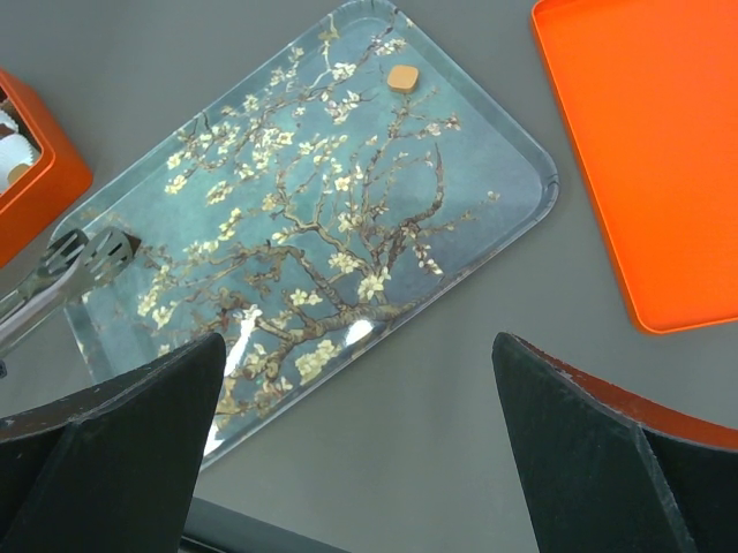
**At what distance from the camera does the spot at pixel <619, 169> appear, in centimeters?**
It's roughly 37.5 centimeters from the lens.

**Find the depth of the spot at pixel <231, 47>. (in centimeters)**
It's about 50.6 centimeters away.

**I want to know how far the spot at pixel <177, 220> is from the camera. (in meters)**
Somewhere near 0.458 meters.

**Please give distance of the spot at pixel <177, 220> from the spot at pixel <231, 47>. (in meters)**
The distance is about 0.212 meters.

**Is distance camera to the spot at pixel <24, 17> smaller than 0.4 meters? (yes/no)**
No.

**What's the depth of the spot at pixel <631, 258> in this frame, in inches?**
14.0 inches, roughly.

